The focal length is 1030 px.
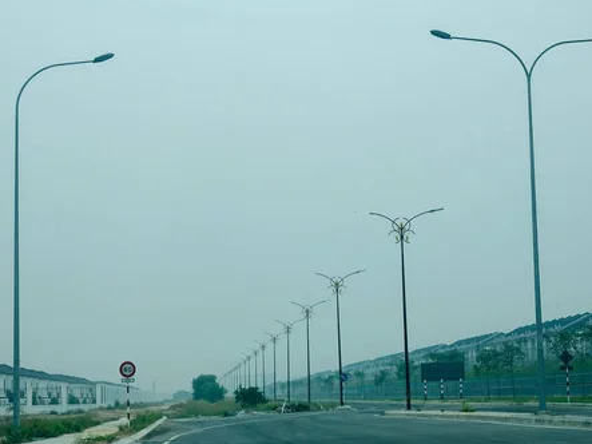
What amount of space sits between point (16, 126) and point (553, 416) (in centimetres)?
1943

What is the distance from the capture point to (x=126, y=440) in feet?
105

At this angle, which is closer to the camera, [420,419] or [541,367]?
[541,367]

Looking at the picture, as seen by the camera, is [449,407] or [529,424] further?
[449,407]

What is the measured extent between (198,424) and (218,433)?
1855cm

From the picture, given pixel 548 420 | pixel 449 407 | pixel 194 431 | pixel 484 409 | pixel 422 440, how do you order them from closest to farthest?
pixel 422 440 → pixel 548 420 → pixel 194 431 → pixel 484 409 → pixel 449 407

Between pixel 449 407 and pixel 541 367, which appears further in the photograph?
pixel 449 407

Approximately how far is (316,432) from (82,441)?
7701 mm

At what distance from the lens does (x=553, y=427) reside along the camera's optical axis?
30.0 meters

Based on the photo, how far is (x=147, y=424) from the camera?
51333 millimetres

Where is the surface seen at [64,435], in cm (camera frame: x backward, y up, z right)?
(-4057, -841, -912)

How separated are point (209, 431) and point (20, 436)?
11.0 m

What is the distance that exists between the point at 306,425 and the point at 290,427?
0.95 meters

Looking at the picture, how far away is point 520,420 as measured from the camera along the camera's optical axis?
3401 cm

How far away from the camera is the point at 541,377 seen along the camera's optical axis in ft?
107

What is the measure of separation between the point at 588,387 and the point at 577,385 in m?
0.83

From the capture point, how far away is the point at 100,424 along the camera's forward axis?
57.2 m

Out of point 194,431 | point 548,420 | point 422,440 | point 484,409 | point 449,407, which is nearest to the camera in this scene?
point 422,440

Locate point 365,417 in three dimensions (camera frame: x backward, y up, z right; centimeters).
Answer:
(-5087, -965, 342)

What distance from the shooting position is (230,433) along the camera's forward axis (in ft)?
122

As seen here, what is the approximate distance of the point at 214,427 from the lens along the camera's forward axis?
48.2m

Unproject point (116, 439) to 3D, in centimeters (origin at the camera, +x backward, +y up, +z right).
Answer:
(-3297, -696, -574)

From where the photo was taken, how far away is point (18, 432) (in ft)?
105
